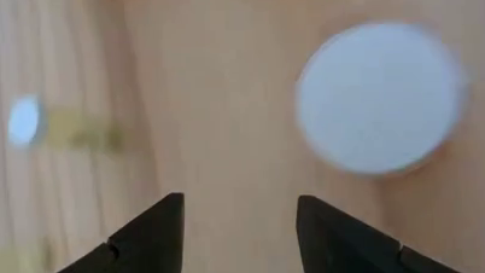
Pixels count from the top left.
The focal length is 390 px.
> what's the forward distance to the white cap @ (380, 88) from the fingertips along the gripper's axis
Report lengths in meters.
approximately 0.012 m
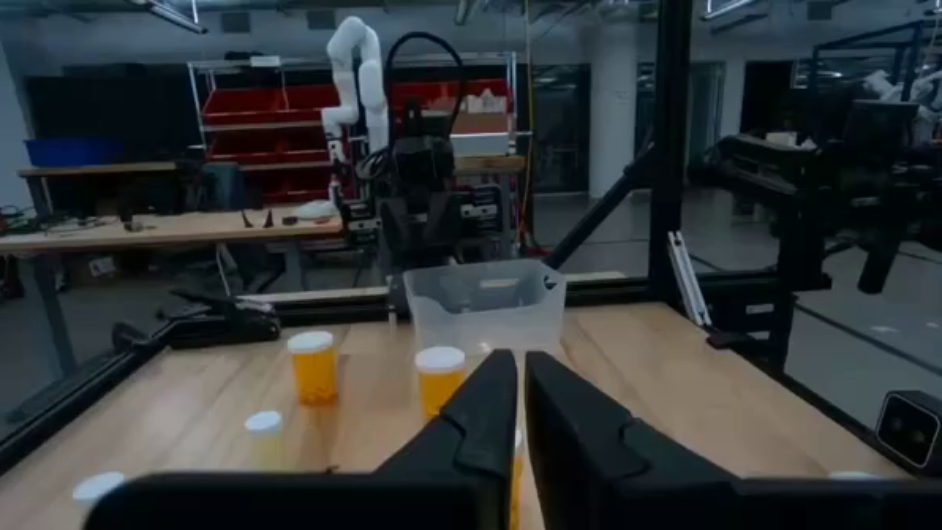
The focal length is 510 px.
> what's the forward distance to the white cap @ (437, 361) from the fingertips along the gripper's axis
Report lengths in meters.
approximately 0.311 m
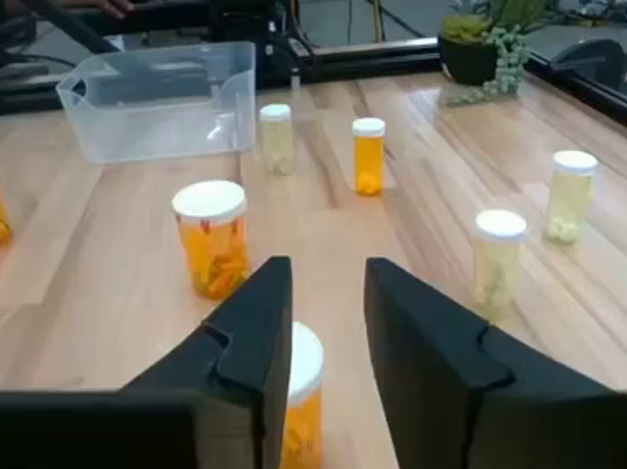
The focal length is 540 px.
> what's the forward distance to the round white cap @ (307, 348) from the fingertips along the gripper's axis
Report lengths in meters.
approximately 0.085 m
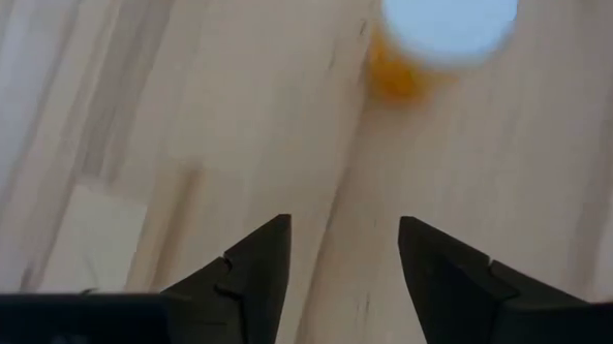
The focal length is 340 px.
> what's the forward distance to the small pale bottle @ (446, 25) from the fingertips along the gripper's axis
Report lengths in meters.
approximately 0.022 m
